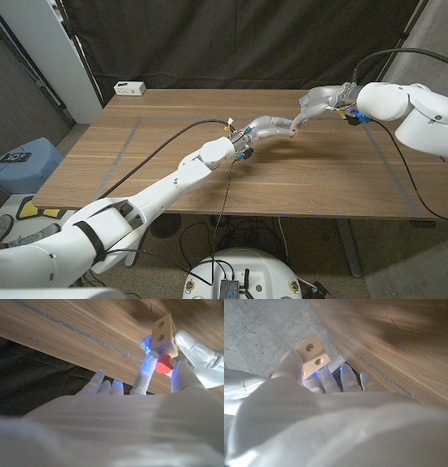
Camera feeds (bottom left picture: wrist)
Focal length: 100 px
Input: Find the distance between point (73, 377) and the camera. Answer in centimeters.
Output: ~59.9 centimeters.
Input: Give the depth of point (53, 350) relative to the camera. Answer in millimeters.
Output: ~533 millimeters.
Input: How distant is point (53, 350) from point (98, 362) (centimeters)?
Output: ~20.9 centimeters.
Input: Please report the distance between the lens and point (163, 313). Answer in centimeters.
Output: ~26.1 centimeters.
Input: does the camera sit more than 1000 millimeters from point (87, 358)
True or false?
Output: False.
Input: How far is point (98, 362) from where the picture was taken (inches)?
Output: ~21.4 inches.
